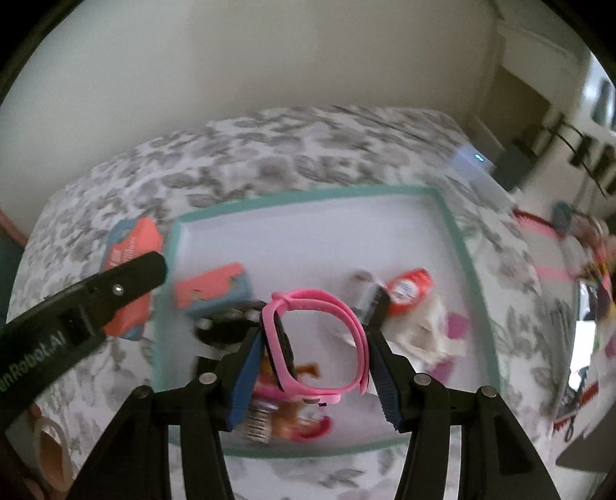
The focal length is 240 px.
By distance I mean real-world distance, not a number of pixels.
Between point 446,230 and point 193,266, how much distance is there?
28.0 cm

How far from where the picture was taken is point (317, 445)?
15.9cm

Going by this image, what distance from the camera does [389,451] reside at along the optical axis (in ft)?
0.500

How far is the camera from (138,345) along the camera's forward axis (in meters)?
0.204

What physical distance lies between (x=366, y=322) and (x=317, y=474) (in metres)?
0.143

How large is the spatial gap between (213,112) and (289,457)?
0.587m

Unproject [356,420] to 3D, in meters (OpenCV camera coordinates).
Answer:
(0.037, 0.124, 0.167)

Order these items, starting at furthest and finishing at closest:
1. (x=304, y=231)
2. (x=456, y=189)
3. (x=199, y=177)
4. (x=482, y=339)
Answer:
(x=199, y=177)
(x=456, y=189)
(x=304, y=231)
(x=482, y=339)

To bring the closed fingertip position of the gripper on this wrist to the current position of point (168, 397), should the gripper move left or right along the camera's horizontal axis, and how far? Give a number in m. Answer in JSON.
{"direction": "left", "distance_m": 0.052}

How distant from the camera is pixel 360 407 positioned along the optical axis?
0.171m

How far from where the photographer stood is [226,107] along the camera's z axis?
15.54 inches

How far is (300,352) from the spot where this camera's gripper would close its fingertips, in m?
0.075

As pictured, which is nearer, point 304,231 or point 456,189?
point 304,231

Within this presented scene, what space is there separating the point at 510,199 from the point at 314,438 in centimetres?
36.0

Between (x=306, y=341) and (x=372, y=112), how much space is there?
0.403 metres

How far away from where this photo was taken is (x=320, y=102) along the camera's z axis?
400 millimetres

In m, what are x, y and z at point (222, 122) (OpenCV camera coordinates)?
(-0.176, -0.292, 0.376)

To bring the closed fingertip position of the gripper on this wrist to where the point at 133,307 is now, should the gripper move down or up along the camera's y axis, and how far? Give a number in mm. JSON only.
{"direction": "up", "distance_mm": 18}

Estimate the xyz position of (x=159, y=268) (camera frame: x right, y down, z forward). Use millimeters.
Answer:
(-80, -1, 106)

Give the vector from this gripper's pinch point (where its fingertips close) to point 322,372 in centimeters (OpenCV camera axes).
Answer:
(0.8, 4.9, 5.7)

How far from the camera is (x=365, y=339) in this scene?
108mm

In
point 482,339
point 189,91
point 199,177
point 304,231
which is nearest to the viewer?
point 482,339

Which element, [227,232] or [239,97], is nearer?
[227,232]

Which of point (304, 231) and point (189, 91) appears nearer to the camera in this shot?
point (304, 231)

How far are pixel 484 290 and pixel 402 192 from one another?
5.58 inches

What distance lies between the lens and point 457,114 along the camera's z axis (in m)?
0.387

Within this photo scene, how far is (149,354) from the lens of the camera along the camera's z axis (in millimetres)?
201
